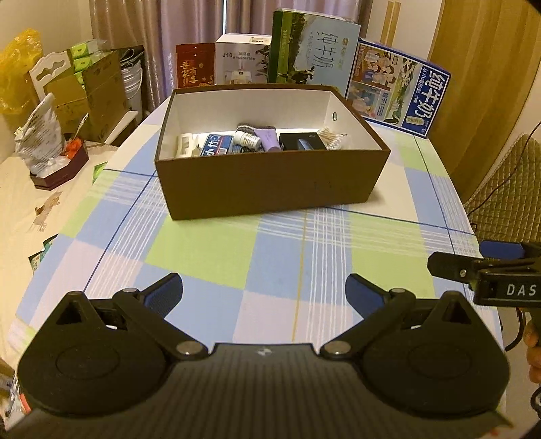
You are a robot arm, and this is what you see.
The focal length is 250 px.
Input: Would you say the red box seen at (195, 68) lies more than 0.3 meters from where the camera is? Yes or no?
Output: Yes.
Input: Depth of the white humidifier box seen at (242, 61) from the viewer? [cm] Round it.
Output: 54 centimeters.
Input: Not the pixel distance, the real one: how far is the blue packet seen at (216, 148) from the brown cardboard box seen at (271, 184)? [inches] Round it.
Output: 6 inches.
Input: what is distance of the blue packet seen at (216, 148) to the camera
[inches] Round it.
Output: 18 inches.
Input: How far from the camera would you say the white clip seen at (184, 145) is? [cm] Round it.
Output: 46 centimeters.
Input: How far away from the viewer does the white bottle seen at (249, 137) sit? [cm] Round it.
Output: 46 centimeters.
